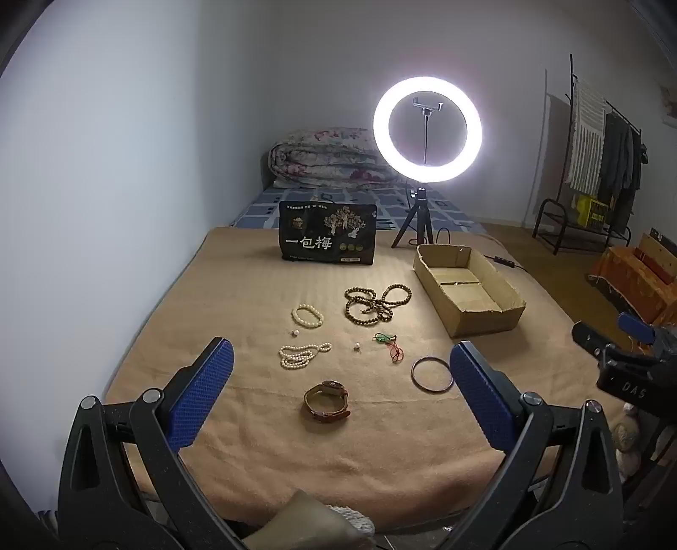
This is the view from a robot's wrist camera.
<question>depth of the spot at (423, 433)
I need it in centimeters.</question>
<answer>roughly 28.0 cm</answer>
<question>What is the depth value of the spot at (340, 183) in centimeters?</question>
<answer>roughly 135.8 cm</answer>
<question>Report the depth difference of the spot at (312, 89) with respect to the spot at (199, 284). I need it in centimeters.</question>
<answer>roughly 91.1 cm</answer>
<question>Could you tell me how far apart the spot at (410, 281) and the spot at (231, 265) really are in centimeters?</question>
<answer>roughly 43.9 cm</answer>
